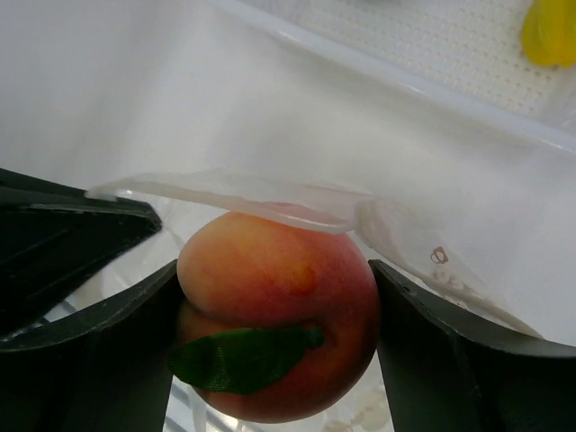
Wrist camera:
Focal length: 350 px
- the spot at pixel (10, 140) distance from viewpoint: 43.8 cm.
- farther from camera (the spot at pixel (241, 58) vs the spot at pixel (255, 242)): The spot at pixel (241, 58).
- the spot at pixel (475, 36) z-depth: 32.4 cm.
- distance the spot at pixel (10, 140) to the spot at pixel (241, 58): 31.4 cm.
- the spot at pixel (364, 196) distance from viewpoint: 32.7 cm.
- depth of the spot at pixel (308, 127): 35.2 cm.
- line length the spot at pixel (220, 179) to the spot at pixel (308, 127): 10.4 cm.
